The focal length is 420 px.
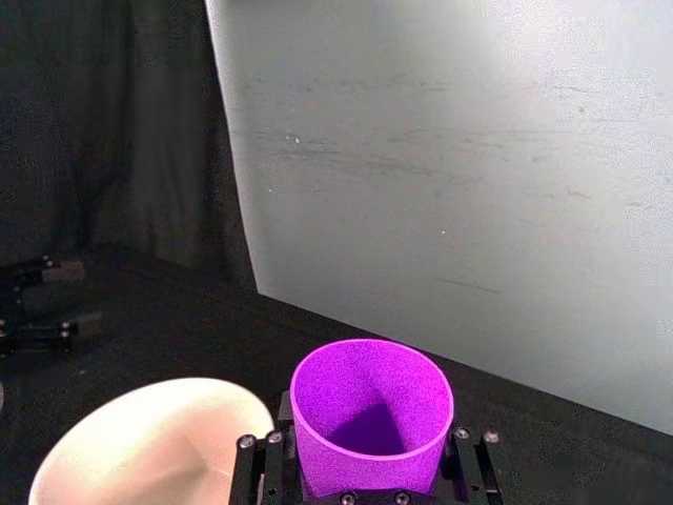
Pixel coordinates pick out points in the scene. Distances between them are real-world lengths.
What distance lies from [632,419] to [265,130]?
850mm

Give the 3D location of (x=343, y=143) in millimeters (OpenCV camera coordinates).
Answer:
(15, -209, 790)

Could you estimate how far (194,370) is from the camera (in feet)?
1.461

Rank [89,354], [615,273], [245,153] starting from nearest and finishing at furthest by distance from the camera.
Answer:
[89,354] < [615,273] < [245,153]

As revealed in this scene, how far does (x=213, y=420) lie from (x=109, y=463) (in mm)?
71

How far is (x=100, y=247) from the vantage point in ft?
2.633

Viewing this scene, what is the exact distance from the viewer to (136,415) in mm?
294

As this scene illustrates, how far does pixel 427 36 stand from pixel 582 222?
369mm

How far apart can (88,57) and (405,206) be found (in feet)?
2.118

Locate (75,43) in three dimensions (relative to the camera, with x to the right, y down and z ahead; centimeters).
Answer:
(-46.9, -37.7, 73.9)

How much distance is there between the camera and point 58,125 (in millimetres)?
754

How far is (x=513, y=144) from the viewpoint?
622 millimetres

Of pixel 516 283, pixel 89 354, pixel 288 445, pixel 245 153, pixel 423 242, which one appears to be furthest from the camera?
pixel 245 153

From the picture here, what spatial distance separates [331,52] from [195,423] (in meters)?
0.667

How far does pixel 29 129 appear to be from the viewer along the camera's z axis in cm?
72.6

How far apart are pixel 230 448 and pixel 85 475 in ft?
0.307

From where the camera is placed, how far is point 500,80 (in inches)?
23.87

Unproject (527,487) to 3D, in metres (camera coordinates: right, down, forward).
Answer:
(0.145, 0.177, 0.309)

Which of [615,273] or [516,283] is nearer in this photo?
[615,273]

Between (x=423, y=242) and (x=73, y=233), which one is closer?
(x=423, y=242)

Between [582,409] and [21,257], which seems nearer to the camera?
[582,409]

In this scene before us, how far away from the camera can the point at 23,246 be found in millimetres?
770

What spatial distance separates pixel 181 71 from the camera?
81.5 cm
